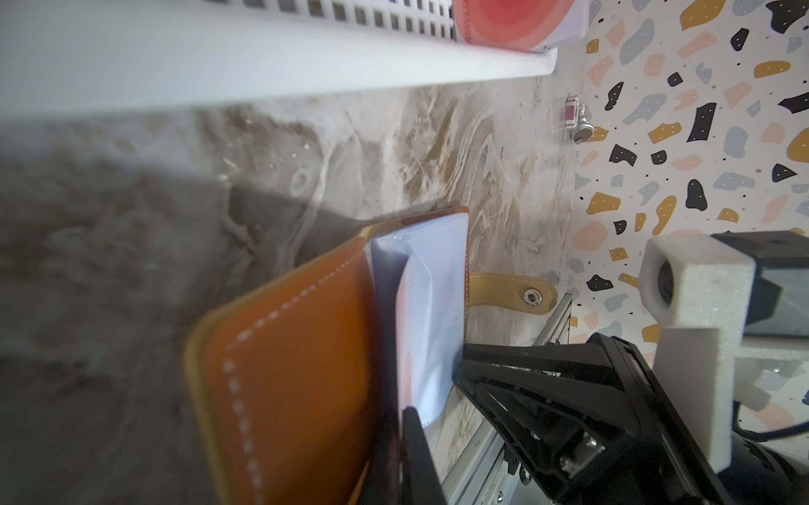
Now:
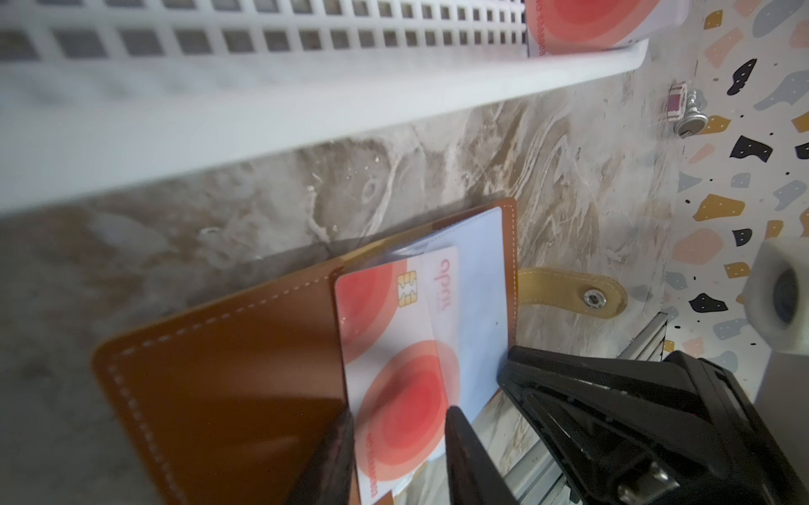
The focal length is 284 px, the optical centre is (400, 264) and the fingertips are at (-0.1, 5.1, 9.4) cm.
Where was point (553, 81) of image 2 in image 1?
[486, 71]
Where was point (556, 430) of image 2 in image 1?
[507, 417]
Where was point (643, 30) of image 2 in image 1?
[554, 38]
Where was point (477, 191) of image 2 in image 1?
[415, 185]
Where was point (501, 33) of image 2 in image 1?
[431, 24]
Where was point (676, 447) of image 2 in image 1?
[600, 417]
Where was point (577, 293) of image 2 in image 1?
[518, 293]
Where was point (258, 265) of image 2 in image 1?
[152, 277]
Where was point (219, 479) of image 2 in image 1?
out of view
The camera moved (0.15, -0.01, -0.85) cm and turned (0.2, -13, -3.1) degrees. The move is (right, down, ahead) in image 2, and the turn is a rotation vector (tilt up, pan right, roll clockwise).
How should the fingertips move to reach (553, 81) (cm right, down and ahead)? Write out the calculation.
Same point in image 1: (486, 71)
Lens distortion: small
Corrected for the turn = (486, 71) rotated by (-0.2, 13, 3.1) degrees = (575, 59)
Parallax in x = 575 - 553 = 22 px
Pixels from centre = 575 - 400 = 175 px
Depth = (focal length * move right - pixels from centre * move ahead) / parallax = (284 * 0.15 - 175 * (-0.85)) / 22 = (42.6 - (-148.75)) / 22 = 191.35 / 22 = 8.7 cm
Right of the camera: about 4.7 cm
Down from the camera: about -5.3 cm
From the fingertips = (right, down, depth) - fingertips = (4.7, -5.3, 8.7) - (-0.1, 5.1, 9.4) = (4.8, -10.4, -0.7) cm
Between the fingers? no
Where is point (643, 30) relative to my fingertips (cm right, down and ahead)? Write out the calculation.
Same point in image 1: (554, 38)
Lens distortion: small
Corrected for the turn = (554, 38) rotated by (-0.2, 13, 3.1) degrees = (666, 11)
Parallax in x = 666 - 643 = 23 px
Pixels from centre = 666 - 400 = 266 px
Depth = (focal length * move right - pixels from centre * move ahead) / parallax = (284 * 0.15 - 266 * (-0.85)) / 23 = (42.6 - (-226.1)) / 23 = 268.7 / 23 = 11.7 cm
Right of the camera: about 10.0 cm
Down from the camera: about -9.1 cm
From the fingertips = (right, down, depth) - fingertips = (10.0, -9.1, 11.7) - (-0.1, 5.1, 9.4) = (10.1, -14.2, 2.3) cm
Between the fingers? no
